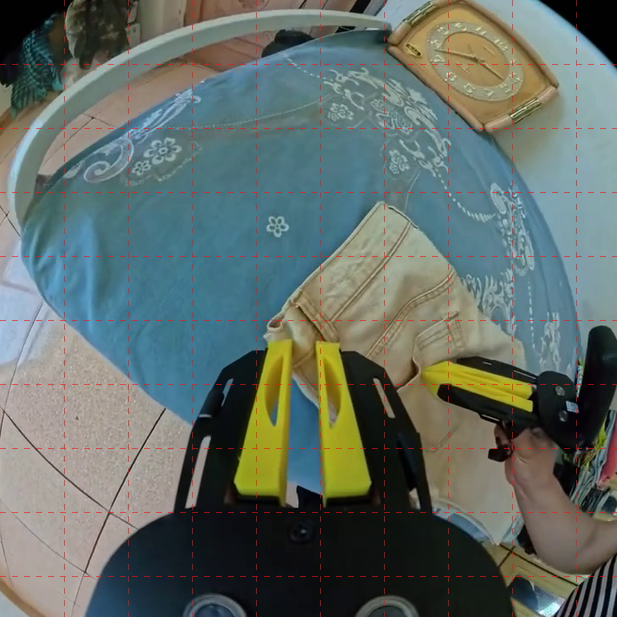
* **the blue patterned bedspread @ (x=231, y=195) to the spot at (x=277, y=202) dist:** 49 millimetres
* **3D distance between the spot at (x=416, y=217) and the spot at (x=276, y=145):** 210 millimetres
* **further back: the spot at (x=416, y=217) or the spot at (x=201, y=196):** the spot at (x=416, y=217)
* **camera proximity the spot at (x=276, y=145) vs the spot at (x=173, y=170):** the spot at (x=173, y=170)
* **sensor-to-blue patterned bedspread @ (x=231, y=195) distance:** 226 millimetres
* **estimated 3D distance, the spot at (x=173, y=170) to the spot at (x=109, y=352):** 198 millimetres
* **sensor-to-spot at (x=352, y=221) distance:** 270 millimetres
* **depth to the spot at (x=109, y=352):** 176 millimetres
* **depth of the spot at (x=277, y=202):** 241 millimetres
